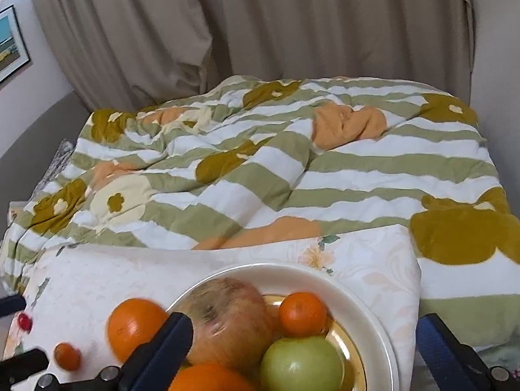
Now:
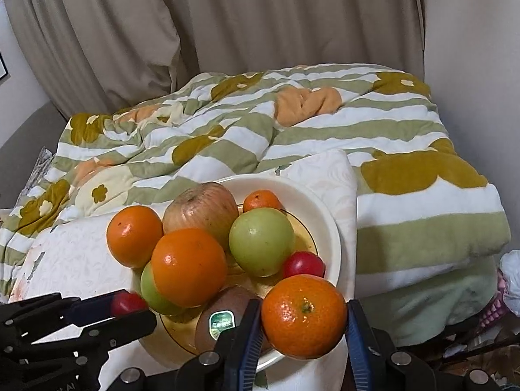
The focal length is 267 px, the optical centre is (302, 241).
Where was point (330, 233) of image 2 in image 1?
[388, 377]
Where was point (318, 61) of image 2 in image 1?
[360, 73]
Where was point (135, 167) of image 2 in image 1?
[154, 179]
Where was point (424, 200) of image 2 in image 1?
[479, 275]
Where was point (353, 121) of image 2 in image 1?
[398, 152]
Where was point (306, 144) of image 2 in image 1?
[346, 175]
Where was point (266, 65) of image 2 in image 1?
[303, 72]
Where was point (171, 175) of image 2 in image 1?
[193, 193]
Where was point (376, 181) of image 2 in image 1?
[427, 243]
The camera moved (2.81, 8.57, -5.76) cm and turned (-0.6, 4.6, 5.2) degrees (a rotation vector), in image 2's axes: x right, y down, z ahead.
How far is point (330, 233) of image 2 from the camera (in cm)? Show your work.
In image 1: (388, 377)
Lens distortion: too large to triangulate
Estimated depth ≈ 20.9 cm
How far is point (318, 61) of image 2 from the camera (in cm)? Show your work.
In image 1: (360, 73)
Lens distortion: too large to triangulate
Estimated depth ≈ 109.9 cm
